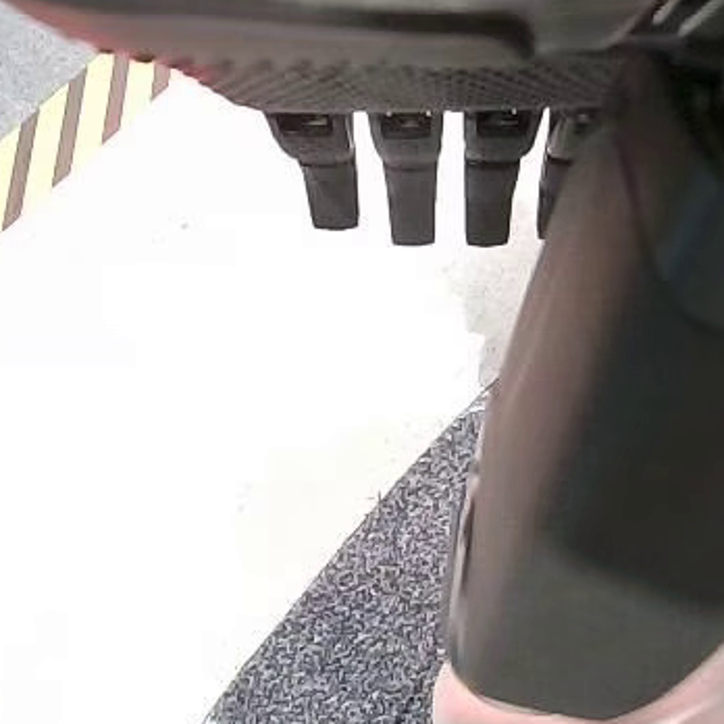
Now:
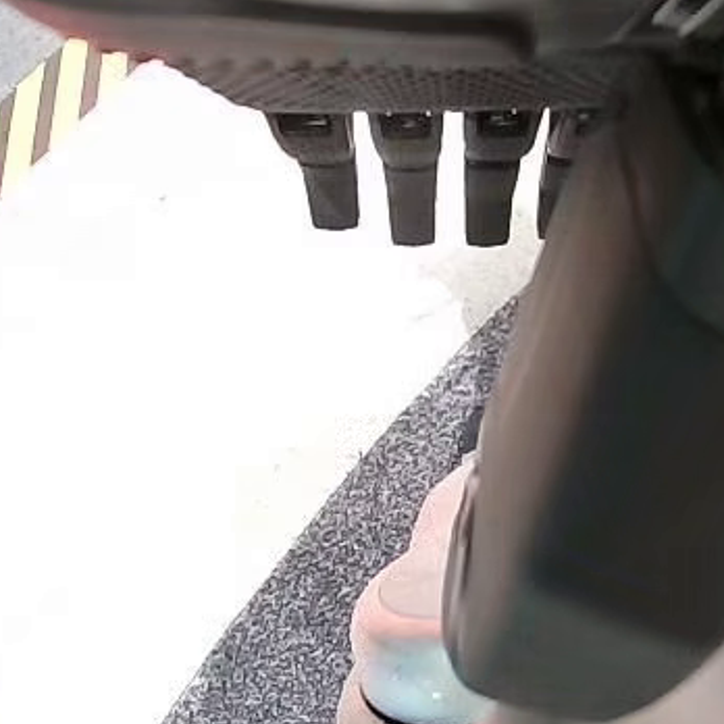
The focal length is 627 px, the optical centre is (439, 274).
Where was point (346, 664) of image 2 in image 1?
[361, 714]
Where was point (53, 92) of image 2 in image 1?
[76, 112]
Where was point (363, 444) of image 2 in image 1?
[381, 485]
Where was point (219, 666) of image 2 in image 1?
[231, 709]
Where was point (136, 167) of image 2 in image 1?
[158, 193]
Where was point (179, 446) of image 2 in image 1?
[196, 480]
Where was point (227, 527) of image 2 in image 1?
[243, 566]
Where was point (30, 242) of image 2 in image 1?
[49, 266]
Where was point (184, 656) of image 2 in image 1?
[196, 698]
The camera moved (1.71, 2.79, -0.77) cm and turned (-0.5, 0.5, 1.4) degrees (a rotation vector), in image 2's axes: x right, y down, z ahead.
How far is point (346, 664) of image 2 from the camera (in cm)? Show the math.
Same point in image 1: (361, 714)
Lens distortion: small
Corrected for the turn = (361, 714) rotated by (0.5, -0.5, -1.4) degrees = (367, 708)
Parallax in y = 708 - 664 = 44 px
Pixels from centre = 708 - 274 = 434 px
Depth = (focal length * move down - pixels from centre * move ahead) / parallax = (627 * 2.79 - 434 * (-0.77)) / 44 = (1749.33 - (-334.18)) / 44 = 2083.51 / 44 = 47.4 cm
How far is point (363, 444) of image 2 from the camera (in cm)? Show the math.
Same point in image 1: (381, 485)
Lens distortion: small
Corrected for the turn = (381, 485) rotated by (0.5, -0.5, -1.4) degrees = (381, 481)
Parallax in y = 481 - 444 = 37 px
Pixels from centre = 481 - 274 = 207 px
Depth = (focal length * move down - pixels from centre * move ahead) / parallax = (627 * 2.79 - 207 * (-0.77)) / 37 = (1749.33 - (-159.39)) / 37 = 1908.72 / 37 = 51.6 cm
